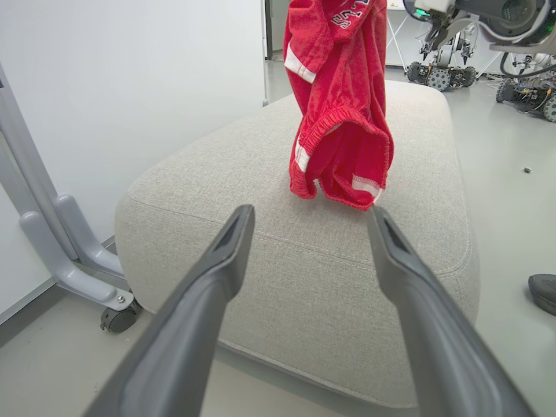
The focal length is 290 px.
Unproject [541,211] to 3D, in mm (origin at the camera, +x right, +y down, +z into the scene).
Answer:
(962, 13, 937)

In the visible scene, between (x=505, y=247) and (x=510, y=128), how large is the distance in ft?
4.453

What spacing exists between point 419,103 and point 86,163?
2.791 feet

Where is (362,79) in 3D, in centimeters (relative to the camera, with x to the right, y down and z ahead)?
(8.0, -12.3, 25.8)

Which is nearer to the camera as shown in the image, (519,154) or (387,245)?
(387,245)

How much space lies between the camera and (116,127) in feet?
2.334

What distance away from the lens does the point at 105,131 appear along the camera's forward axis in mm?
690

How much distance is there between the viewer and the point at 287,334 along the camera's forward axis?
379 mm

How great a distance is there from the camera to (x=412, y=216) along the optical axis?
344 mm

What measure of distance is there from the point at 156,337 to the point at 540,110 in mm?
2903

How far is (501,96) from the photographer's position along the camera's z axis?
7.289ft

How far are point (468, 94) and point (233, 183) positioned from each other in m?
2.891

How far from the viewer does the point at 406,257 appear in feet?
0.268

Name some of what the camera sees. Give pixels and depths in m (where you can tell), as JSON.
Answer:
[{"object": "seat", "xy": [302, 278], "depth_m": 0.337}, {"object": "red striped garment", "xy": [339, 116]}]

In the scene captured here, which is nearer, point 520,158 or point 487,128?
point 520,158

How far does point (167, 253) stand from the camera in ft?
1.365

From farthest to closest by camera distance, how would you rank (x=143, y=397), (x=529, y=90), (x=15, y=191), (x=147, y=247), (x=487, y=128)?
(x=529, y=90) → (x=487, y=128) → (x=15, y=191) → (x=147, y=247) → (x=143, y=397)

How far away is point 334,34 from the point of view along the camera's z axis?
0.799 feet
